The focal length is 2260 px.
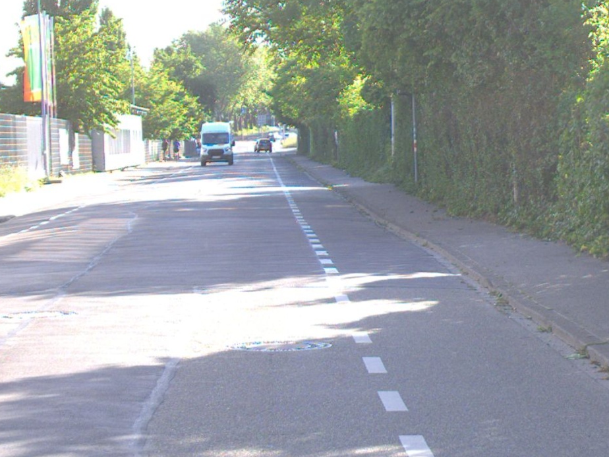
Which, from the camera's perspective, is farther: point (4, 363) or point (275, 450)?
point (4, 363)

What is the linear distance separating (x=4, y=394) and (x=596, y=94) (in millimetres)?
17732

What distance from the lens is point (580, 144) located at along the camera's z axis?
30.1 metres

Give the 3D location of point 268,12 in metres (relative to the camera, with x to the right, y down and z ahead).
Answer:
(-0.99, -5.86, 61.63)

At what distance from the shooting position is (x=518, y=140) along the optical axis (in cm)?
3567

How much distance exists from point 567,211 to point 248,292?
1005cm

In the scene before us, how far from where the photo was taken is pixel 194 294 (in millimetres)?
21583

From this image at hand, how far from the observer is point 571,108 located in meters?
31.2

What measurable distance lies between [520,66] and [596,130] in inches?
206

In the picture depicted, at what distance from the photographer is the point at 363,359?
611 inches

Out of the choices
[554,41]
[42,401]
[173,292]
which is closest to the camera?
[42,401]

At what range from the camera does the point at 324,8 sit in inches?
2346

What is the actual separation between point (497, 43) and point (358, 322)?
15.0 metres

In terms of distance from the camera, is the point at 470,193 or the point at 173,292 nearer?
the point at 173,292

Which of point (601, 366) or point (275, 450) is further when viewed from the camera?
point (601, 366)

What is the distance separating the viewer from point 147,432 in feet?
38.6

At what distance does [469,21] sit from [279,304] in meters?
13.8

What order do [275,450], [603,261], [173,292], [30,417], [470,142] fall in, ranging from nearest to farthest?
[275,450] < [30,417] < [173,292] < [603,261] < [470,142]

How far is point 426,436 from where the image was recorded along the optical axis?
1163 cm

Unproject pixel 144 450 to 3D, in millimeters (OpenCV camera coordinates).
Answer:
(-769, 1059, 10921)

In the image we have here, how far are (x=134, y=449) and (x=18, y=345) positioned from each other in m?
5.61

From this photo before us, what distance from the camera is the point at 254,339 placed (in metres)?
17.1

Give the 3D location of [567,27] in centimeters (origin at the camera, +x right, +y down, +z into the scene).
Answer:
(356, -271, 3047)
